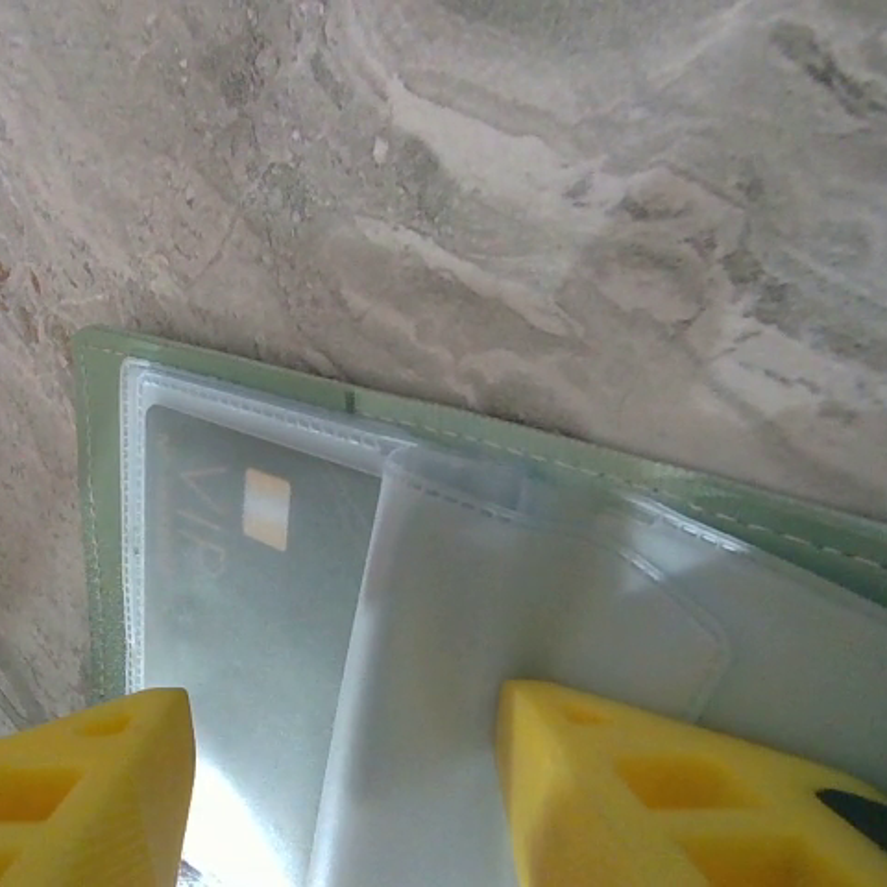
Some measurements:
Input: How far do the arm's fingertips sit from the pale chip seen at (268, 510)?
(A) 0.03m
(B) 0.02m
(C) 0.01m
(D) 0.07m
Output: A
